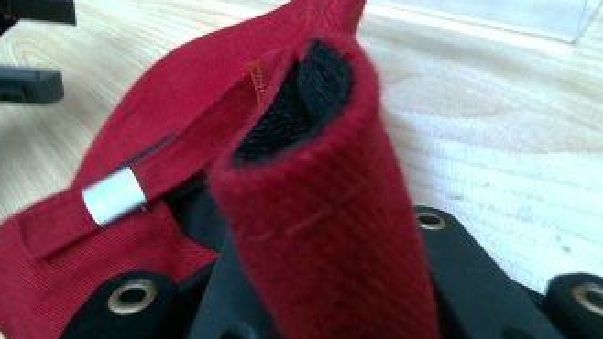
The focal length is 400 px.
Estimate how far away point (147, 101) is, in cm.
26.7
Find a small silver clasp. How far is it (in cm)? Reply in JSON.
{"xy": [114, 196], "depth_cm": 20.5}
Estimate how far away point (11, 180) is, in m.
0.294
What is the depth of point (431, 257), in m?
0.069
